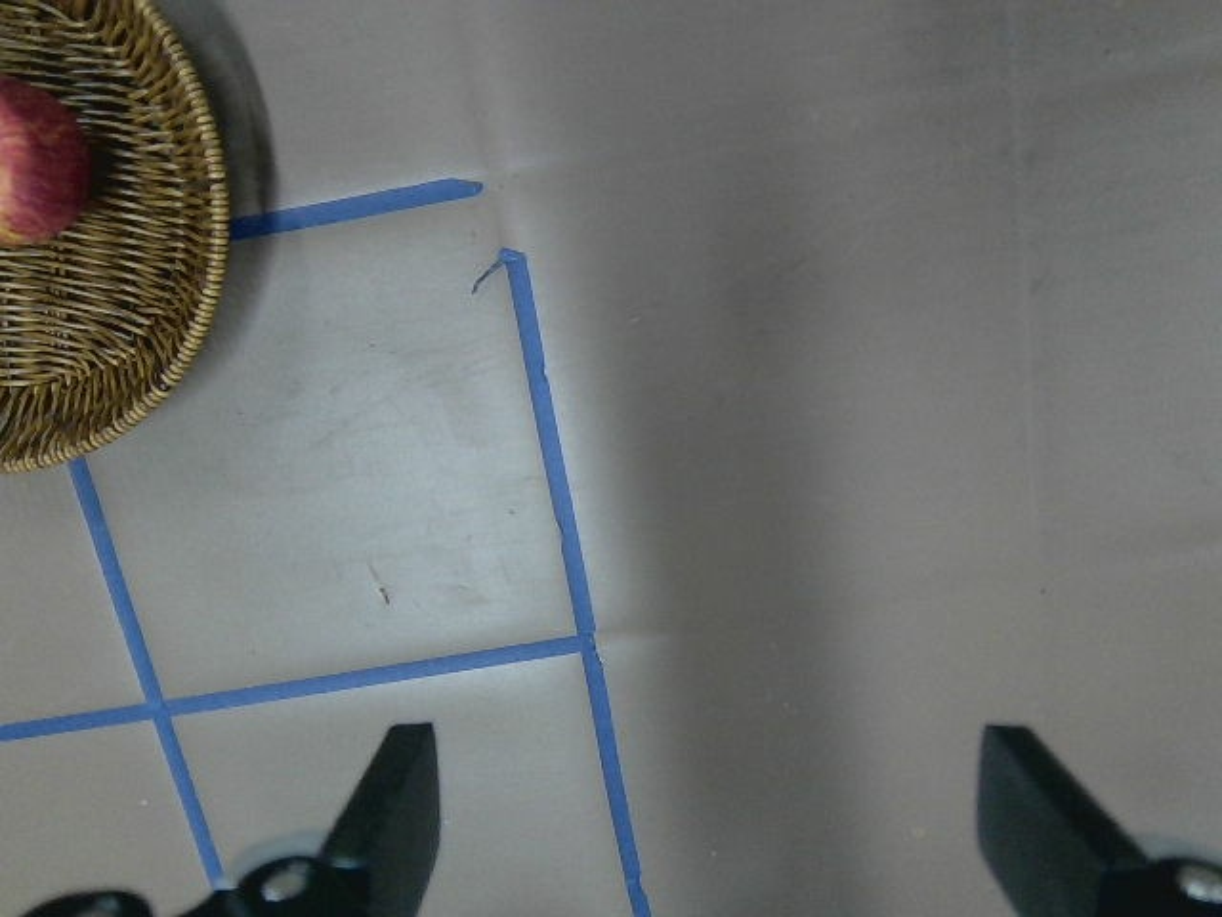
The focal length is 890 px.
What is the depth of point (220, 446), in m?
0.448
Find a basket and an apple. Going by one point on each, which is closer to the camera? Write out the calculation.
Basket: at (136, 251), depth ≈ 41.4 cm
Apple: at (37, 163), depth ≈ 35.6 cm
Comparison: 35.6 < 41.4
Answer: apple
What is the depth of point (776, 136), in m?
0.409
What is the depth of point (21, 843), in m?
0.514
